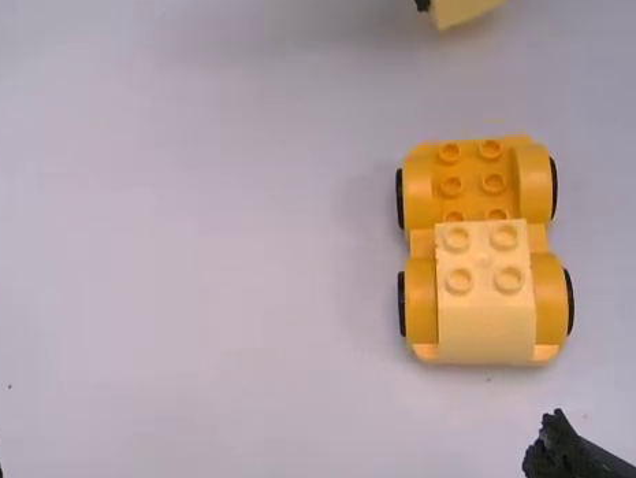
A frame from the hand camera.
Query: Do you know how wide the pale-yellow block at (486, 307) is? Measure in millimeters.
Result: 31
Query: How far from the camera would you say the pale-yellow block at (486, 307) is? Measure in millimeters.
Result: 184
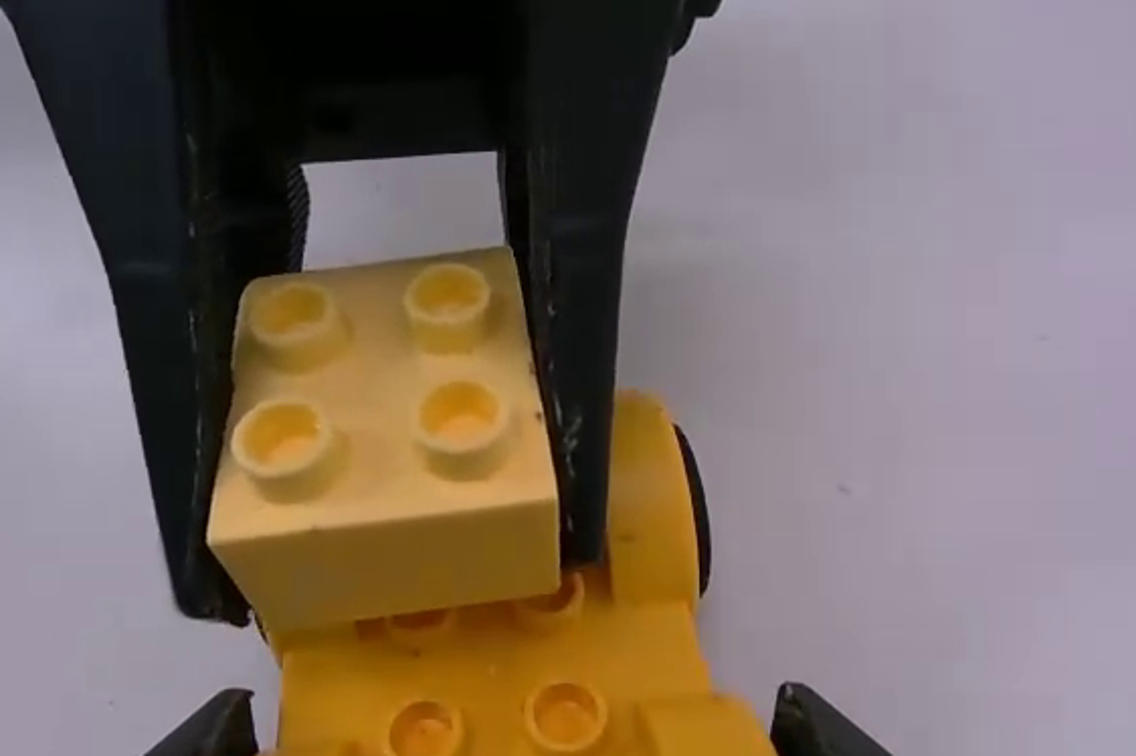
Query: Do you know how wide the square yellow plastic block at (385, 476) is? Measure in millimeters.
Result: 33
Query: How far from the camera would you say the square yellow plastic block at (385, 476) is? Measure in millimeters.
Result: 78
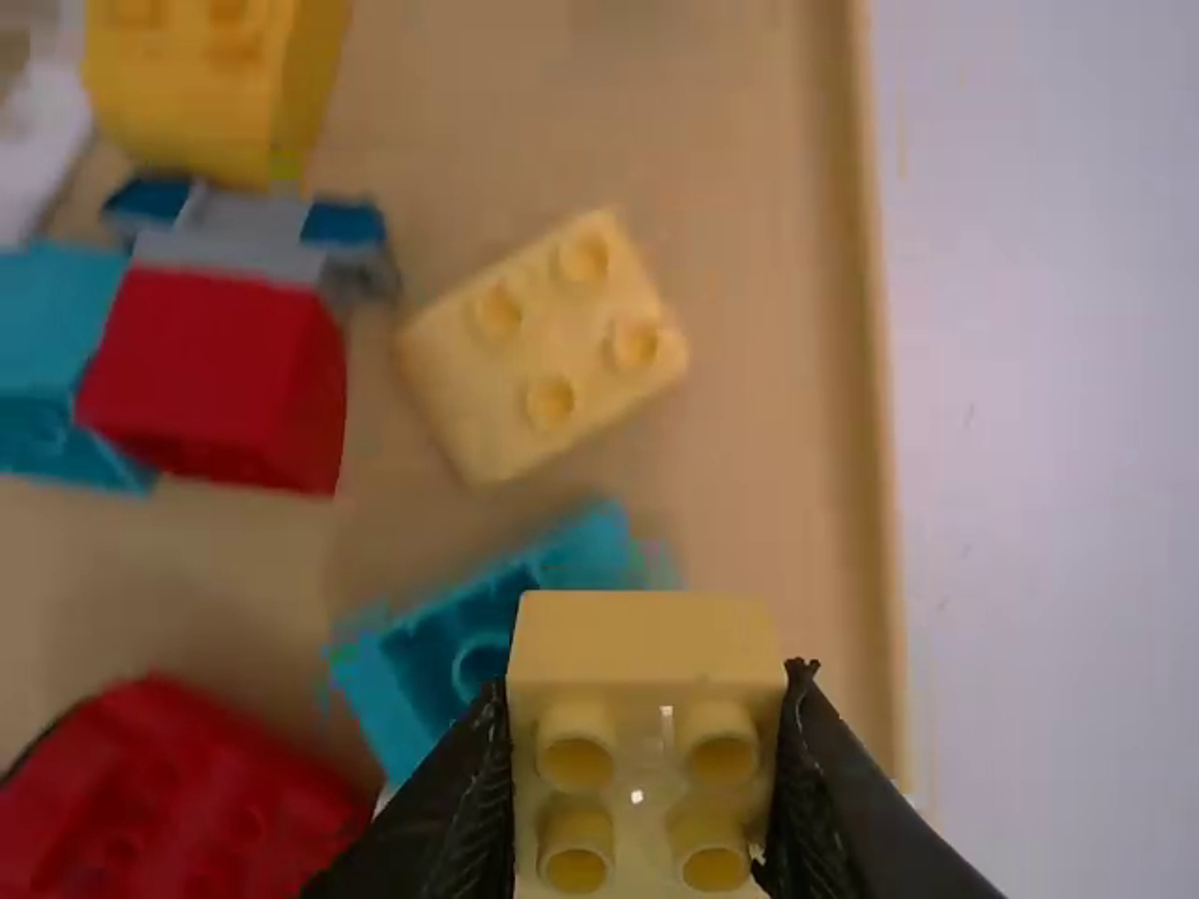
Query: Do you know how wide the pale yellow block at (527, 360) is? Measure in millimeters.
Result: 46
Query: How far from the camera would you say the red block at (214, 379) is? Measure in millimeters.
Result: 116
